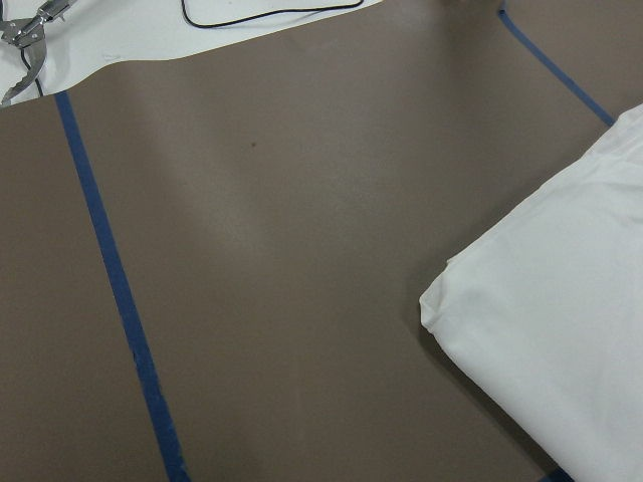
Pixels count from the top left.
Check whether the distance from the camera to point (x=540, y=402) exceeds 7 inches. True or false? True.
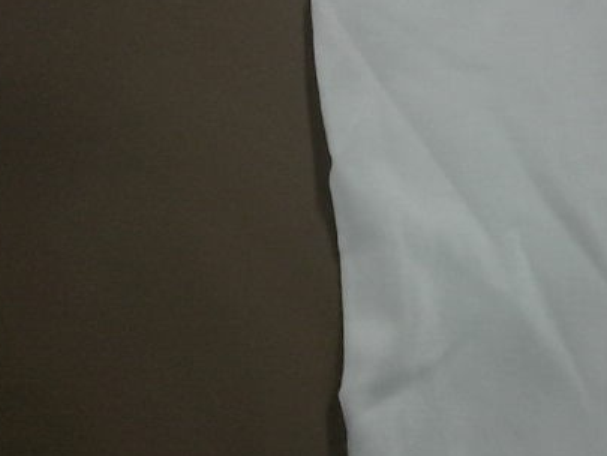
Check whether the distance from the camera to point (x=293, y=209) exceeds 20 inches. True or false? False.
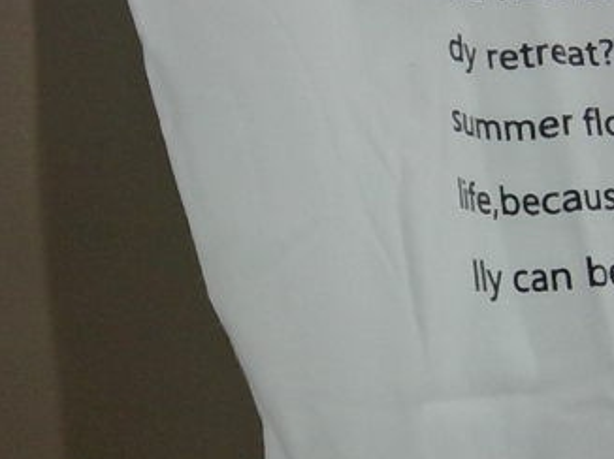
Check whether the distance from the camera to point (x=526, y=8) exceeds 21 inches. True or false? False.
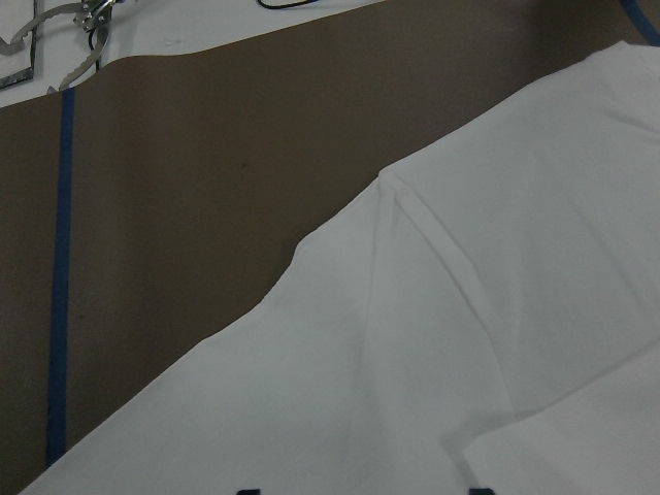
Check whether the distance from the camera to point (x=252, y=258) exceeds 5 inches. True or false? True.
